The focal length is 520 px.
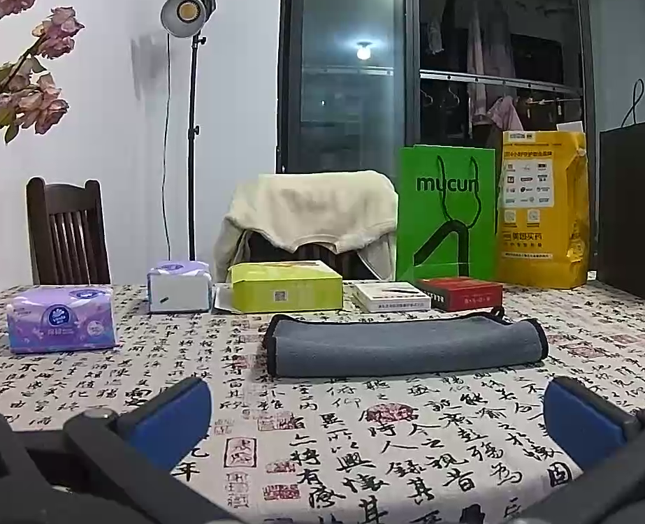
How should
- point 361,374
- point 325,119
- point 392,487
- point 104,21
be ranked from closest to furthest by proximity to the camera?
1. point 392,487
2. point 361,374
3. point 104,21
4. point 325,119

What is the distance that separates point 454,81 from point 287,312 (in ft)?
9.65

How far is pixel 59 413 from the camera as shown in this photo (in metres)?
0.40

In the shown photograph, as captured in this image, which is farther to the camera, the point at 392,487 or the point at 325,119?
the point at 325,119

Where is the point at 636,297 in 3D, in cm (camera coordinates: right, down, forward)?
(57.1, 6.9, 83.2)

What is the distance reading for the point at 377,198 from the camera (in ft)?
5.90

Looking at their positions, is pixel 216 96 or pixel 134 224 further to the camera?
pixel 216 96

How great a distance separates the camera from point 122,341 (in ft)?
2.07

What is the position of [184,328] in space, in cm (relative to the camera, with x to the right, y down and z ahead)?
(-19.1, 9.2, 70.1)

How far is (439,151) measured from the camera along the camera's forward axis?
3.042 feet

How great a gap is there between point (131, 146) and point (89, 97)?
18.20 inches

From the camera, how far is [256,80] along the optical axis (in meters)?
2.25

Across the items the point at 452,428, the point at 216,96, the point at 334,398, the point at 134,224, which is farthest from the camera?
the point at 216,96

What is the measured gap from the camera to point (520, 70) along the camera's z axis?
130.46 inches

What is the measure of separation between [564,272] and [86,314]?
0.83m

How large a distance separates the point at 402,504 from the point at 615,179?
0.89 m

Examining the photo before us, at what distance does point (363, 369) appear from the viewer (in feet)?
1.67

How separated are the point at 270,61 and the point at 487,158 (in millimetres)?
1596

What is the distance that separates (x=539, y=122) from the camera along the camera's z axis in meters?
3.32

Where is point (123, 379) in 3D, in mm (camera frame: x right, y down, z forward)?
(-203, 117, 493)

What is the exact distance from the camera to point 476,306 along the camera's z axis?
0.80m

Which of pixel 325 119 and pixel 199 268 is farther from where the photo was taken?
pixel 325 119

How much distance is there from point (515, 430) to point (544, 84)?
346.1 cm
